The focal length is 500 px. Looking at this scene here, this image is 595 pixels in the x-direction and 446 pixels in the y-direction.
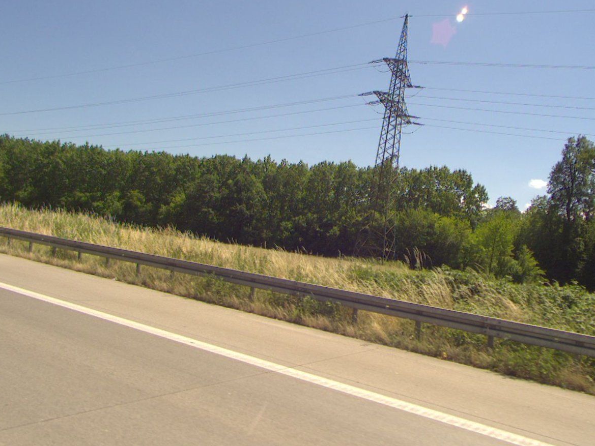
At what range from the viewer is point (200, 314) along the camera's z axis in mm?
9324

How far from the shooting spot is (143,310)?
9.02m

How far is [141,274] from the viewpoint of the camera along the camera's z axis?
43.9 ft

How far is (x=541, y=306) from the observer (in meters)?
10.4

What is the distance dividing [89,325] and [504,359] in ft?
20.6

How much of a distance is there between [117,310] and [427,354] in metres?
5.30

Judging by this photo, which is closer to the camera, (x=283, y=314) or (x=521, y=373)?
(x=521, y=373)

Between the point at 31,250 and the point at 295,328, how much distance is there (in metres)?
11.1

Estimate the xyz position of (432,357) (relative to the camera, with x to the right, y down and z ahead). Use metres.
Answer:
(2.22, 2.13, 8.01)

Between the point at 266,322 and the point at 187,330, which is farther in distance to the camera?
the point at 266,322

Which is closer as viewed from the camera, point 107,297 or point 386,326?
point 386,326

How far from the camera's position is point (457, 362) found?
7901mm

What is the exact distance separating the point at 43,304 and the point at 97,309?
81 cm

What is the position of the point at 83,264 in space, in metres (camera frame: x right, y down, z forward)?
(-5.90, 1.12, 14.29)

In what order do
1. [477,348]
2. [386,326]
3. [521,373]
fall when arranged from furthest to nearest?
[386,326] → [477,348] → [521,373]

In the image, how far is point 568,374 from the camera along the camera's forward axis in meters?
7.17

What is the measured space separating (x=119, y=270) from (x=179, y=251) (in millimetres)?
1632

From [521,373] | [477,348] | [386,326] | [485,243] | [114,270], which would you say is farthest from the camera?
[485,243]

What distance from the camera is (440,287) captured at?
1085 centimetres

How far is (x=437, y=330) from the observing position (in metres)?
8.99

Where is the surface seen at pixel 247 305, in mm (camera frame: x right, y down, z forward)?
(-1057, 1725, 10802)

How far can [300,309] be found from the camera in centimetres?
1022

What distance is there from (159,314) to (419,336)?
14.9 ft
